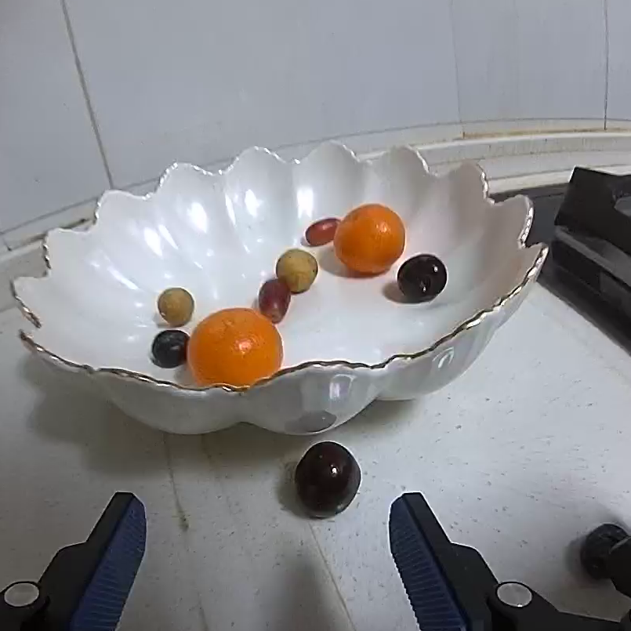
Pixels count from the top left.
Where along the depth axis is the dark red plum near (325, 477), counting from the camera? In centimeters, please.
18
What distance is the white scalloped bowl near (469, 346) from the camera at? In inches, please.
7
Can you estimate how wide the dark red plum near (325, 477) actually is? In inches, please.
1
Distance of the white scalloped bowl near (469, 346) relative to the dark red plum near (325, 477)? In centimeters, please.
7
